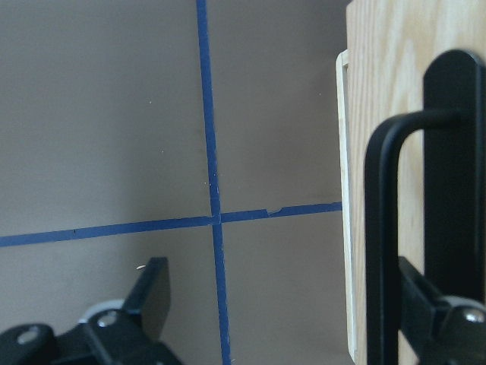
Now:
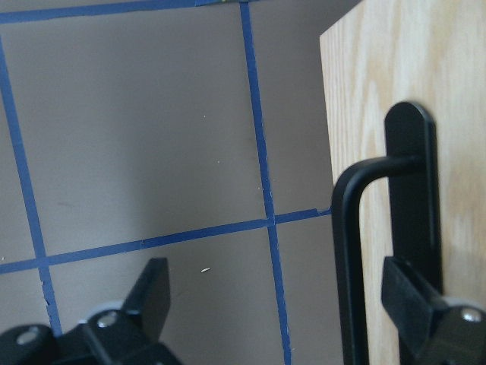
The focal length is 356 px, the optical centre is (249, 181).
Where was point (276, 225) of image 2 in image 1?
[222, 224]
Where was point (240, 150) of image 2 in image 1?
[187, 141]
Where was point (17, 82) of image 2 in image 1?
out of view
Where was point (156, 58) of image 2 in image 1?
[101, 36]
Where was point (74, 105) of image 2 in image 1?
[8, 79]
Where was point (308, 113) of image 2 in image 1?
[263, 107]
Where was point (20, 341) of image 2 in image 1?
on the gripper
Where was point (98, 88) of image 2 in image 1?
[36, 63]
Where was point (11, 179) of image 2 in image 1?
out of view
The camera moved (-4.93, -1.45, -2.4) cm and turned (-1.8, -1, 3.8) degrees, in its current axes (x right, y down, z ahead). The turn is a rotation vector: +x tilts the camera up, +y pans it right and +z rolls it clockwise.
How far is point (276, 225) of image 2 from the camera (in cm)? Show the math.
Same point in image 1: (222, 224)
Lens distortion: small
Corrected for the turn = (222, 224) rotated by (1.8, 1, -3.8) degrees = (231, 214)
Disparity in x = 231 - 276 = -45 px
Pixels from centre = 231 - 249 = -18 px
Depth = (focal length × move right - pixels from centre × move ahead) / disparity = (356 × (-4.93) - (-18) × (-2.4)) / (-45) = (-1755.08 - 43.2) / (-45) = -1798.28 / (-45) = 40.0 cm
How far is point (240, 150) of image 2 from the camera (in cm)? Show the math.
Same point in image 1: (187, 141)
Lens distortion: small
Corrected for the turn = (187, 141) rotated by (1.8, 1, -3.8) degrees = (190, 134)
Disparity in x = 190 - 240 = -50 px
Pixels from centre = 190 - 249 = -59 px
Depth = (focal length × move right - pixels from centre × move ahead) / disparity = (356 × (-4.93) - (-59) × (-2.4)) / (-50) = (-1755.08 - 141.6) / (-50) = -1896.68 / (-50) = 37.9 cm
